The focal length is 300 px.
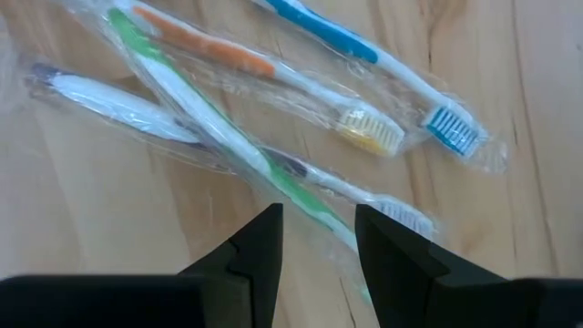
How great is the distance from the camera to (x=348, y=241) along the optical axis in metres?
0.146

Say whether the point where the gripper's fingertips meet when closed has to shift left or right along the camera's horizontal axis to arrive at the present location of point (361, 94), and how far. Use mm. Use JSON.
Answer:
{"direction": "right", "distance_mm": 22}

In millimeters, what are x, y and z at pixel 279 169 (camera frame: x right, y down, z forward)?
(-6, 2, 137)

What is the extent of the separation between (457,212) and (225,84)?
13.2cm

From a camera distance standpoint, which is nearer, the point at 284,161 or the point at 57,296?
the point at 57,296

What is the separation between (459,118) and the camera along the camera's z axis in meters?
0.133

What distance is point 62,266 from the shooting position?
0.425 ft

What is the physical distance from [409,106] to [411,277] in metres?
0.098

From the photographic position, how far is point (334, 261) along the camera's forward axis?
145mm

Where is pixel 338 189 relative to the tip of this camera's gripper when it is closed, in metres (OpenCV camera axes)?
(0.012, -0.007, 0.034)

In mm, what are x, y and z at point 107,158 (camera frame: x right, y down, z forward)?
(-81, -3, 129)

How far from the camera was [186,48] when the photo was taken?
13.0cm

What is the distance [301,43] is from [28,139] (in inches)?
4.95

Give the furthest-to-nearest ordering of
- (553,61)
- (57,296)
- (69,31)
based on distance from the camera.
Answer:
(553,61)
(69,31)
(57,296)

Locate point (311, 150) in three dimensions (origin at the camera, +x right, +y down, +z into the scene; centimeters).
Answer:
(0.9, -0.7, 14.1)

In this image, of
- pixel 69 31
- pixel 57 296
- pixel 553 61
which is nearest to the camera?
pixel 57 296

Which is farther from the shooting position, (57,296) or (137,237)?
(137,237)

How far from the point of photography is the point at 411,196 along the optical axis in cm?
14.8

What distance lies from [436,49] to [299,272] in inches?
5.07

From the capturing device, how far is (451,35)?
0.478 ft

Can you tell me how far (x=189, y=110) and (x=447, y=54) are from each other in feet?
0.417

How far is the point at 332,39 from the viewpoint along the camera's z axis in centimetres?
13.3

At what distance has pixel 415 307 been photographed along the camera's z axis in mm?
64

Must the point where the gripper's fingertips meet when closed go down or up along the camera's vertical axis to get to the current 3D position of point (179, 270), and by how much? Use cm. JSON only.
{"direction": "down", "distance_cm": 3.1}

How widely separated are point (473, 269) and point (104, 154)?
0.140 m

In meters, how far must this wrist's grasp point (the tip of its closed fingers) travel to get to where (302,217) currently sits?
0.034

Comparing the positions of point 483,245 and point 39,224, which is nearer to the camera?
point 39,224
